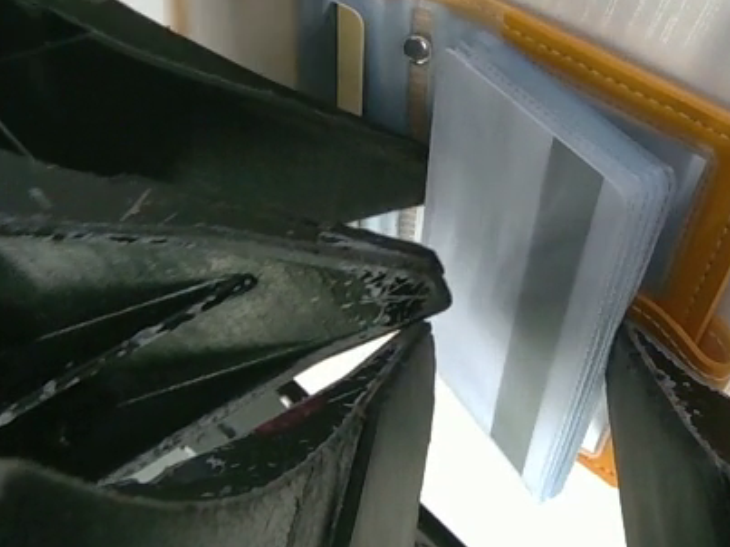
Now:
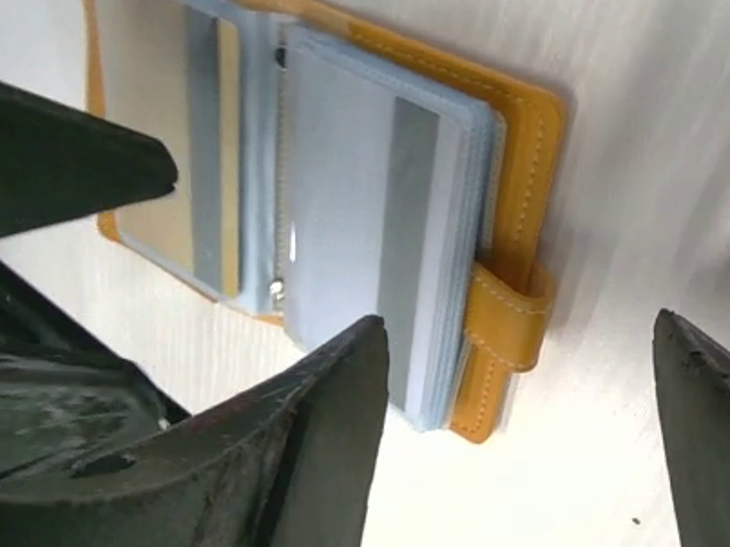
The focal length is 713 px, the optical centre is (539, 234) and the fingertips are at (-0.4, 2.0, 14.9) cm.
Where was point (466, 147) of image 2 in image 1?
[630, 222]
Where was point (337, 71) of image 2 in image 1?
[491, 87]
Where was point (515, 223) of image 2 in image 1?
[698, 275]
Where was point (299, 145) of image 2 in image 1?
[435, 164]
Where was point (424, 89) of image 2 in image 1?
[589, 137]
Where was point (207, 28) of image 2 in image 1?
[323, 13]
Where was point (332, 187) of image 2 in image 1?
[471, 220]
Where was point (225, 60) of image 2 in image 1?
[345, 53]
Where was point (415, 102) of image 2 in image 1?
[576, 151]
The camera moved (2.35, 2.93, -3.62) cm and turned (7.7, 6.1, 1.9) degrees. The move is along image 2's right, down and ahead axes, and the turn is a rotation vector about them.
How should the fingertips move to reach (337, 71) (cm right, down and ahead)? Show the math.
Same point in image 1: (491, 87)
Lens distortion: small
Without the rotation = (491, 87) rotated by (-7.7, -6.1, -1.9) degrees = (412, 186)
Disparity in y = 186 - 71 = 115 px
Pixels from centre = 186 - 234 = -48 px
Depth = (focal length * move down - pixels from centre * move ahead) / disparity = (713 * 2.93 - (-48) * (-3.62)) / 115 = (2089.09 - 173.76) / 115 = 1915.33 / 115 = 16.7 cm
Right of the camera = (x - centre x) * depth / focal length = (337 - 539) * 16.7 / 713 = -4.7 cm
Down from the camera = (y - centre y) * depth / focal length = (71 - 234) * 16.7 / 713 = -3.8 cm
Offset = (right, down, depth) - fingertips = (-4.7, -3.8, 16.7) - (-0.4, 2.0, 14.9) = (-4.3, -5.8, 1.8) cm
Between the fingers? no
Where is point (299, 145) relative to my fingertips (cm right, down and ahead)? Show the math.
Same point in image 1: (435, 164)
Lens distortion: small
Without the rotation = (435, 164) rotated by (-7.7, -6.1, -1.9) degrees = (356, 264)
Disparity in y = 264 - 145 = 119 px
Pixels from centre = 264 - 234 = 30 px
Depth = (focal length * move down - pixels from centre * move ahead) / disparity = (713 * 2.93 - 30 * (-3.62)) / 119 = (2089.09 - (-108.6)) / 119 = 2197.69 / 119 = 18.5 cm
Right of the camera = (x - centre x) * depth / focal length = (299 - 539) * 18.5 / 713 = -6.2 cm
Down from the camera = (y - centre y) * depth / focal length = (145 - 234) * 18.5 / 713 = -2.3 cm
Offset = (right, down, depth) - fingertips = (-6.2, -2.3, 18.5) - (-0.4, 2.0, 14.9) = (-5.8, -4.3, 3.6) cm
Between the fingers? no
